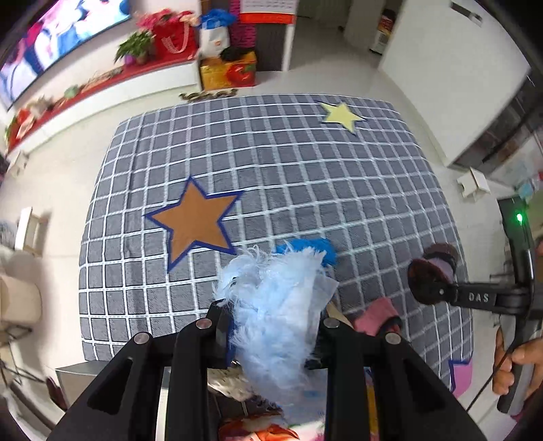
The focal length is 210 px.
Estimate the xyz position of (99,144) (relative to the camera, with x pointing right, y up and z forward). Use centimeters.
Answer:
(-116.3, 60.8, 101.2)

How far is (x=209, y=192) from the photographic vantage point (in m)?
0.296

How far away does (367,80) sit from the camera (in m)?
1.519

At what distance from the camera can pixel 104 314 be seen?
21.4 centimetres

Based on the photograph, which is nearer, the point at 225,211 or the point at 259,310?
the point at 259,310

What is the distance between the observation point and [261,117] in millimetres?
365

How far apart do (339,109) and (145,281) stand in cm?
50.0

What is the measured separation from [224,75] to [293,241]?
1346 mm

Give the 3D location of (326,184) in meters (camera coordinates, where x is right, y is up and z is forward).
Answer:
(0.095, 0.075, 0.316)

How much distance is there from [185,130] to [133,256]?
0.815 ft

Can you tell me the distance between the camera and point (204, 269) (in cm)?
25.6

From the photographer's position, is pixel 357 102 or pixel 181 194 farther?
pixel 357 102

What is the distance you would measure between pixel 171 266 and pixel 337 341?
9.55 inches

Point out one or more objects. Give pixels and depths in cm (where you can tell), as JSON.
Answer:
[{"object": "orange star", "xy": [195, 220], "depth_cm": 27.9}, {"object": "checked grey rug", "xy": [305, 176], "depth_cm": 31.8}, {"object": "potted plant", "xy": [134, 45]}, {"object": "yellow star", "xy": [341, 115], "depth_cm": 38.7}, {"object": "red shelf", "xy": [135, 73]}]

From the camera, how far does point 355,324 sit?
240 mm

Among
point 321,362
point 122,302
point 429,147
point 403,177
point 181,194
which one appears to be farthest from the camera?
point 429,147

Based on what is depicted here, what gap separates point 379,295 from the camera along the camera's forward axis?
256mm

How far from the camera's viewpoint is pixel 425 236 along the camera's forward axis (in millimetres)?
293
